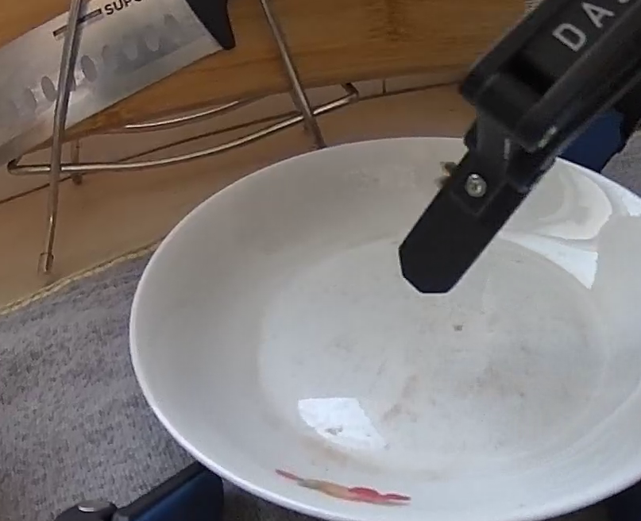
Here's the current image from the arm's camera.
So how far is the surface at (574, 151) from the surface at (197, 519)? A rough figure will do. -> 0.20 m
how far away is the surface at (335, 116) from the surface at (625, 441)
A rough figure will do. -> 0.29 m
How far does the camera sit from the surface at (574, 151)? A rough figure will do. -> 0.22 m
